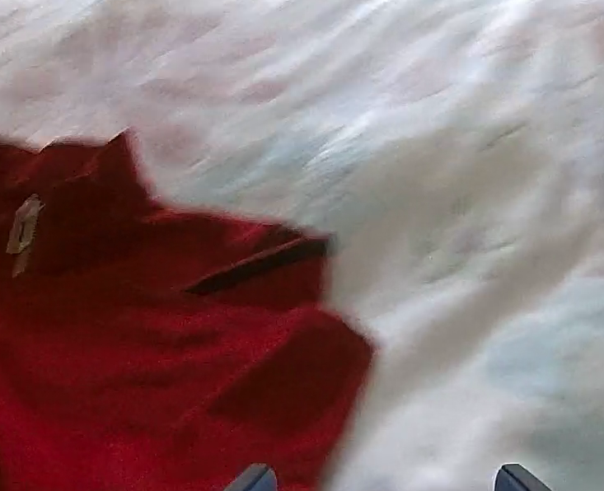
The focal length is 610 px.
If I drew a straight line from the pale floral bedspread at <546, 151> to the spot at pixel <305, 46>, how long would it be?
That's roughly 10.9 in.

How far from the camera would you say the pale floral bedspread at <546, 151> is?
Somewhere near 17.2 in.

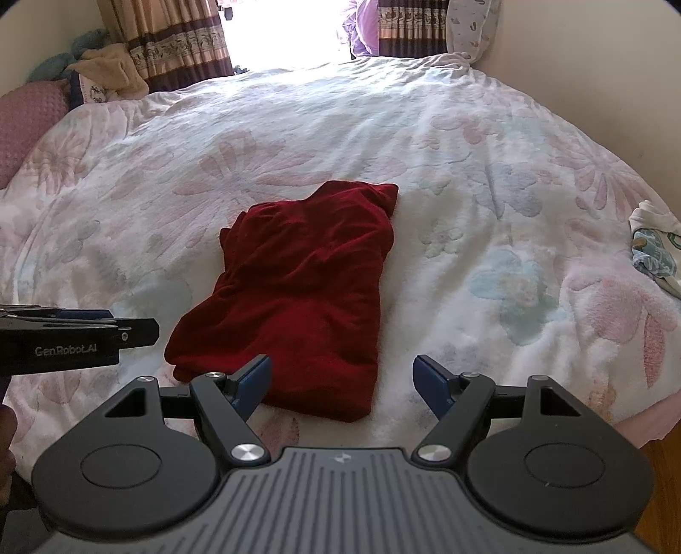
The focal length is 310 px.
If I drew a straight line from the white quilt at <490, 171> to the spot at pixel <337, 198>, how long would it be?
That's roughly 13.0 in.

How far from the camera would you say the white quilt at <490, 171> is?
Somewhere near 21.1 in.

